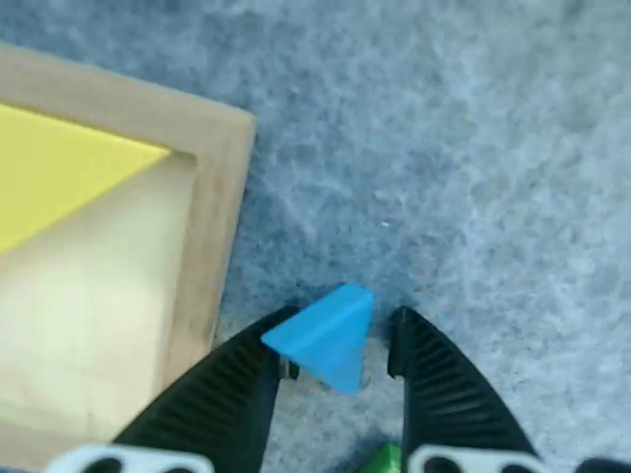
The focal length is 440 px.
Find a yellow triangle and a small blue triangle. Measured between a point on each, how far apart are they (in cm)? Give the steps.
Yellow triangle: pixel (57, 163), depth: about 9.2 cm
Small blue triangle: pixel (322, 339), depth: about 10.0 cm
Offset in the image plane: about 6.7 cm
Depth offset = 10.0 - 9.2 = 0.8 cm
Distance = sqrt(offset in the image plane^2 + depth offset^2) = sqrt(6.7^2 + 0.8^2) = 6.7 cm
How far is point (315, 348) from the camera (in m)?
0.100
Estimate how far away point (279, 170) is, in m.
0.102
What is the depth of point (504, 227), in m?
0.107
